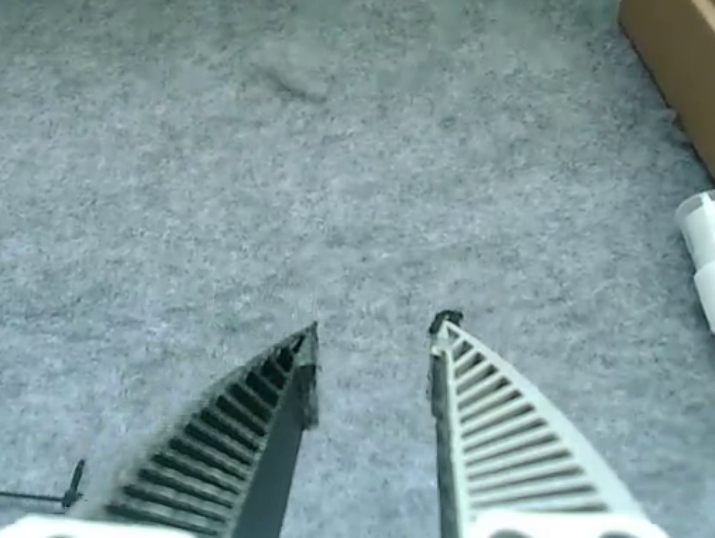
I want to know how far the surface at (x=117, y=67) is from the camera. Maybe 27.2 cm.
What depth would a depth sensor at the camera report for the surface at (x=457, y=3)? It's about 27.3 cm away.
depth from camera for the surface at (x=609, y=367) It's about 18.9 cm away.
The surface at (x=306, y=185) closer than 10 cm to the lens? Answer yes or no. no
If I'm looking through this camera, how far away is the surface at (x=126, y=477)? It's 9.1 cm away.
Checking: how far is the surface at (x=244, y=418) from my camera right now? The camera is 10.7 cm from the surface at (x=244, y=418).
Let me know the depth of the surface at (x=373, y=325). Somewhere near 20.2 cm.
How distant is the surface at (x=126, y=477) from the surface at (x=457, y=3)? Straight line: 24.4 cm.
